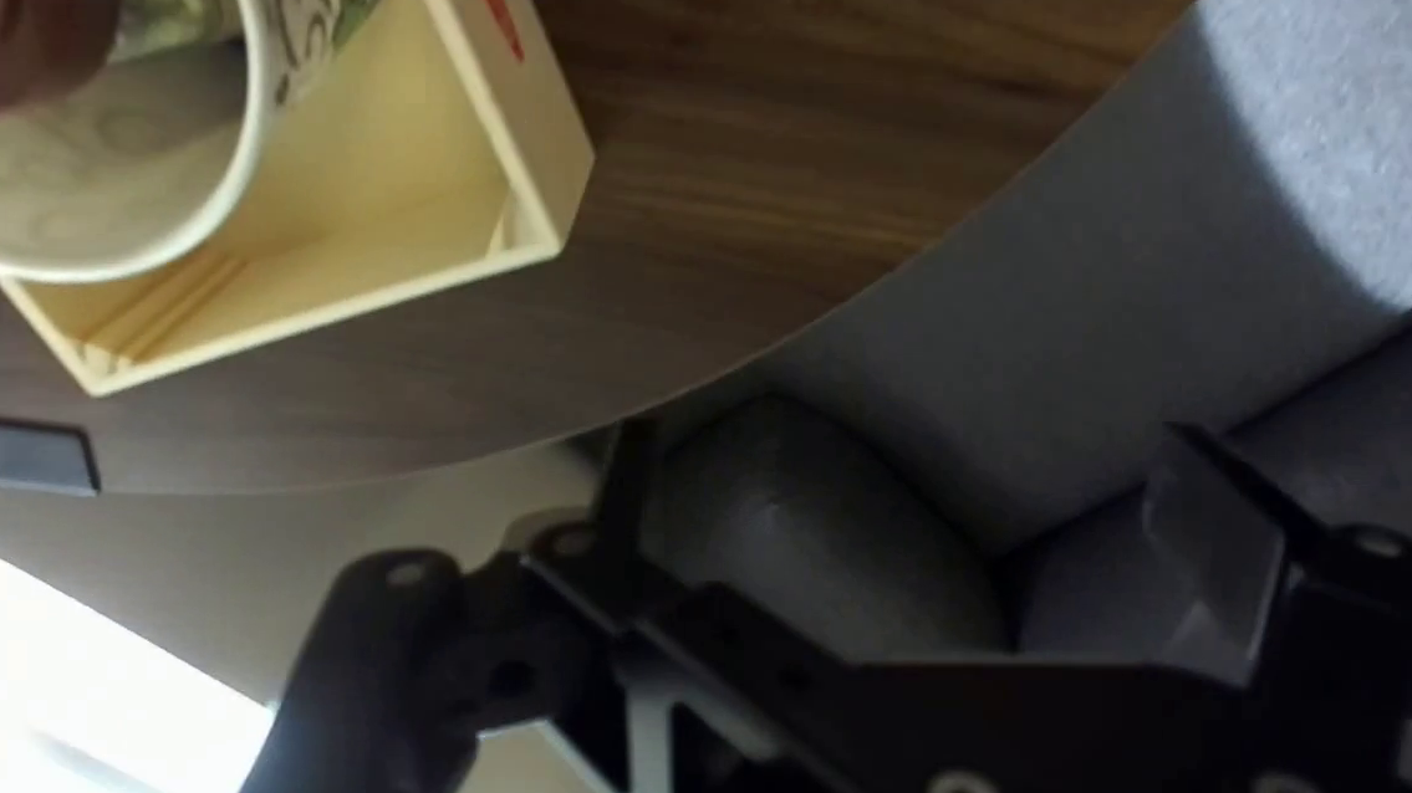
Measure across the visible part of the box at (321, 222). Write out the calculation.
True span ~ 13.4 cm
Endpoints: (161, 376), (537, 16)
Apparent span = sqrt((537 - 161)**2 + (376 - 16)**2) = 521 px
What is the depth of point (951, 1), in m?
0.24
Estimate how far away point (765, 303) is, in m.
0.29
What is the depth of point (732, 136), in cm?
26.5
